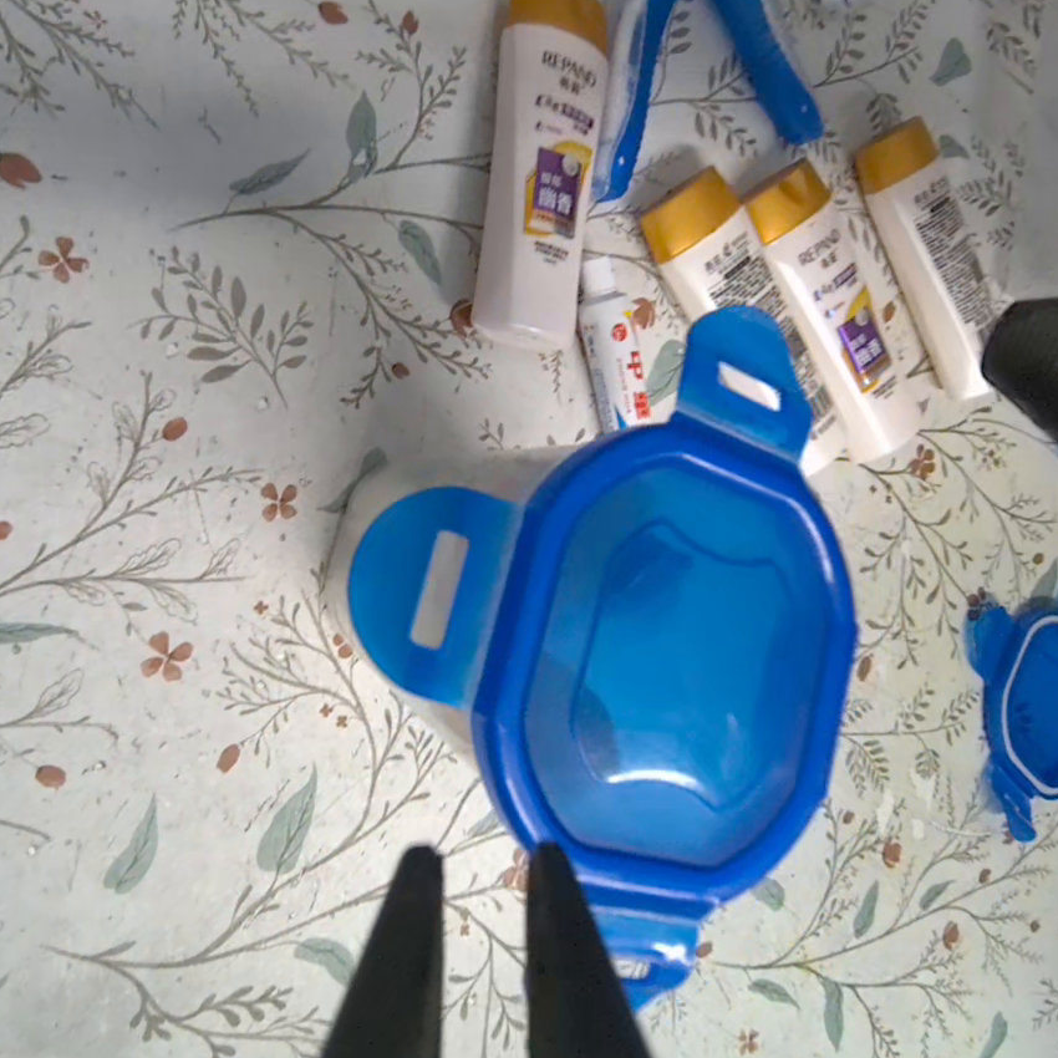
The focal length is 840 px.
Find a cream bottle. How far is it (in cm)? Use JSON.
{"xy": [555, 35], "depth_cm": 28.5}
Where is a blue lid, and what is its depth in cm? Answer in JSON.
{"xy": [1053, 741], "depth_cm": 41.7}
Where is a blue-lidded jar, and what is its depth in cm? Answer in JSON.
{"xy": [630, 621], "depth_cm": 14.5}
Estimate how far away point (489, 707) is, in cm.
13.3
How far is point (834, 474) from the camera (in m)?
0.365
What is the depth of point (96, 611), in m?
0.245
